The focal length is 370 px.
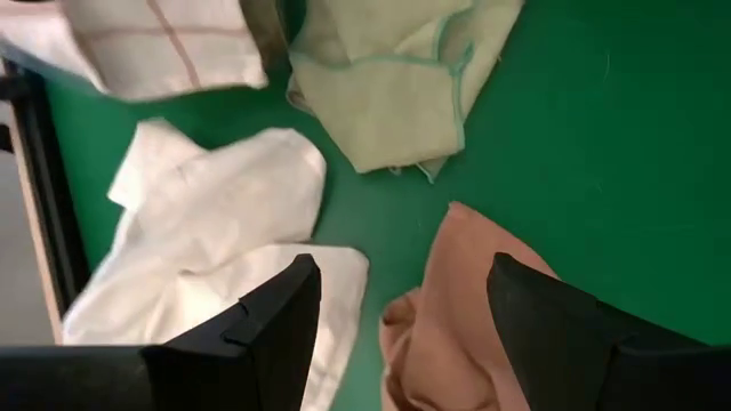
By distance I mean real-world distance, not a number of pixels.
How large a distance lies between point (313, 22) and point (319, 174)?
148 mm

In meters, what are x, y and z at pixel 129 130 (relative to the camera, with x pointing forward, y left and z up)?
(0.363, 0.237, 0.078)

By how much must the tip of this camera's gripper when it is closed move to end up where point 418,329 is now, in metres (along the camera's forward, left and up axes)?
(0.176, -0.029, -0.074)

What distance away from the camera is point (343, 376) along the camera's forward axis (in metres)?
0.308

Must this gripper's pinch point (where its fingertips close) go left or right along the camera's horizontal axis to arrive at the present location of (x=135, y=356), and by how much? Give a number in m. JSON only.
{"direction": "left", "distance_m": 0.033}

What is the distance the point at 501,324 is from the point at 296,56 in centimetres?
30.6

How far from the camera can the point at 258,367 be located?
61mm

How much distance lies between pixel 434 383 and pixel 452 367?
0.018 metres

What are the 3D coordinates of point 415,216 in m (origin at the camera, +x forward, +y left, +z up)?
(0.327, -0.041, -0.006)

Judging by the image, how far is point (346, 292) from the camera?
0.306 m

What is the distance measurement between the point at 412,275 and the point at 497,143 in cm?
14.0

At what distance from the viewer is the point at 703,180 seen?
0.312 meters

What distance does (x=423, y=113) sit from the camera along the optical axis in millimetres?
304

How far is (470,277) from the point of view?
0.313 meters

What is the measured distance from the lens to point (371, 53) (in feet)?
1.020

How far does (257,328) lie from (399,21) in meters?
0.302

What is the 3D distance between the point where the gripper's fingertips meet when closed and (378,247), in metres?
0.217

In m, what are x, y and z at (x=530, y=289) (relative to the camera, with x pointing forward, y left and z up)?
(0.082, -0.036, -0.018)

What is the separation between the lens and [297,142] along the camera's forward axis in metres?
0.296

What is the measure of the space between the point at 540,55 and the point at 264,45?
25.2cm

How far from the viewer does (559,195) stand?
1.049 feet

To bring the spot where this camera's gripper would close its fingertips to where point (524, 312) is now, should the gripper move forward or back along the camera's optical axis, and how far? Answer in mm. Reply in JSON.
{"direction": "back", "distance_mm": 25}
